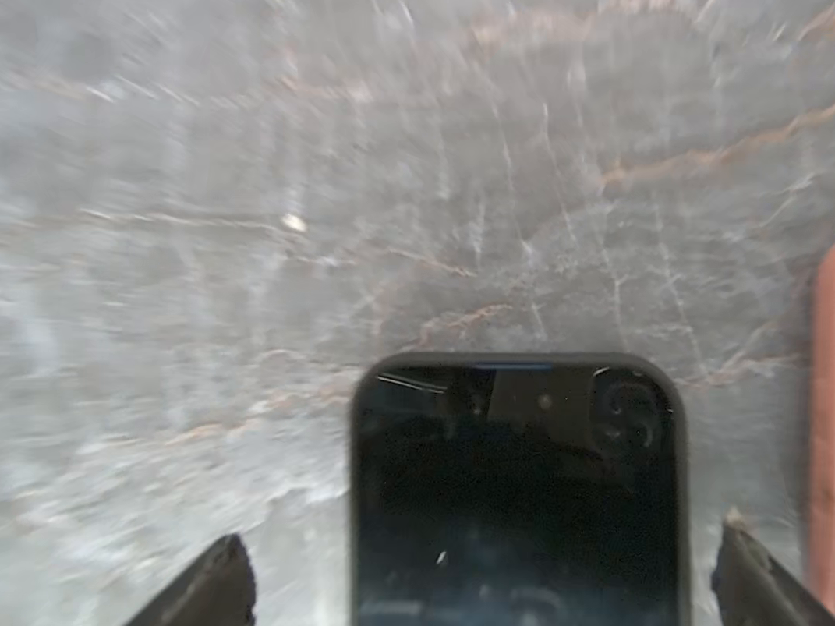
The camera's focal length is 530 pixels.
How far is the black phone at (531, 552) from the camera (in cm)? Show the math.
True size: about 7.9 cm
Endpoints: (350, 552), (689, 552)
Size in the image = 689 - 350 = 339 px
Depth = focal length * true size / size in the image = 530 * 7.9 / 339 = 12.4 cm
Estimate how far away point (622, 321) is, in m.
0.126
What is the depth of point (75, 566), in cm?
13.5
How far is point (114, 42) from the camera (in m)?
0.141
